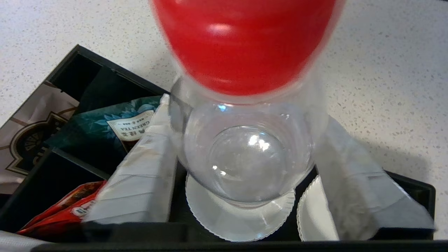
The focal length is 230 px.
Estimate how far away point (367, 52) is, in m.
0.28
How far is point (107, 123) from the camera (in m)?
0.18
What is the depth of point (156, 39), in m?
0.32
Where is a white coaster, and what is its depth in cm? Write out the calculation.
Pixel: (224, 220)
Endpoints: (188, 204), (286, 219)
Span in pixels = √((286 - 188)² + (219 - 204)²) = 99 px
Physical span ≈ 9.0 cm
Depth = focal length · physical span / span in pixels = 230 · 9.0 / 99 = 20.9 cm
